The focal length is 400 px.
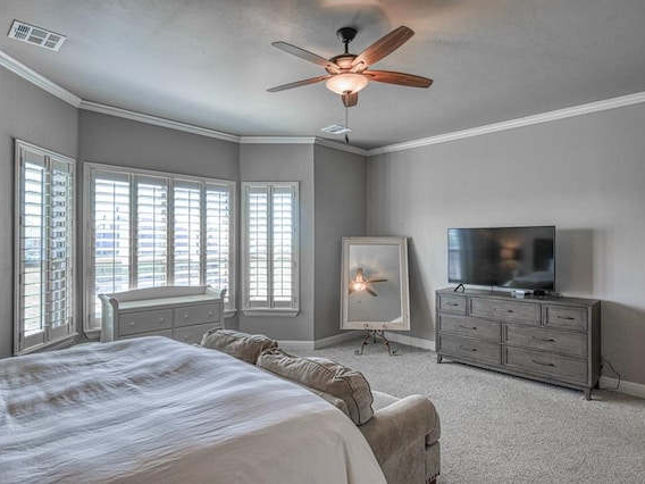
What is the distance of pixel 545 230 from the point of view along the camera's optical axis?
163 inches

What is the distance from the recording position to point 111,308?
389 cm

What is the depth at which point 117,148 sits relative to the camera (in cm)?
433

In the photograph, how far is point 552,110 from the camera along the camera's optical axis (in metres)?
4.24

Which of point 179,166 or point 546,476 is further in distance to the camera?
point 179,166

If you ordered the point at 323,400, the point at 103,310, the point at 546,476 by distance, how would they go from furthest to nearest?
the point at 103,310 > the point at 546,476 > the point at 323,400

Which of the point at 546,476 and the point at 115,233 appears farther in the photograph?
the point at 115,233

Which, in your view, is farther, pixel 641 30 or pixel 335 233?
pixel 335 233

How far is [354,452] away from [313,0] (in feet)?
7.62

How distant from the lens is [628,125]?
384cm

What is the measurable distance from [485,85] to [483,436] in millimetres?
2900

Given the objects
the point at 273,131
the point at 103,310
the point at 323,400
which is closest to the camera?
the point at 323,400

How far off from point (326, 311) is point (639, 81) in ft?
13.6

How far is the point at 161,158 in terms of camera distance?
467cm

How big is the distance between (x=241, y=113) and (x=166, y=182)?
1.20m

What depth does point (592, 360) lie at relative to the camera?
3675mm

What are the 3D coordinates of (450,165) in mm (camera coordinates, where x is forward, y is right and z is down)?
(5241, 1671, -1002)

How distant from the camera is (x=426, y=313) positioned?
5488 millimetres

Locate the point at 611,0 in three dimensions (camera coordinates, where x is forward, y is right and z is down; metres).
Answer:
(2.29, 1.65, -1.38)

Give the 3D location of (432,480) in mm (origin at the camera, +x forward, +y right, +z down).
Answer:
(2217, 606, 1316)

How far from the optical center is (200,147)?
5032 millimetres

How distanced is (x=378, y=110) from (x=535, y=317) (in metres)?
2.65

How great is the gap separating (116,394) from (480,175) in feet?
14.9
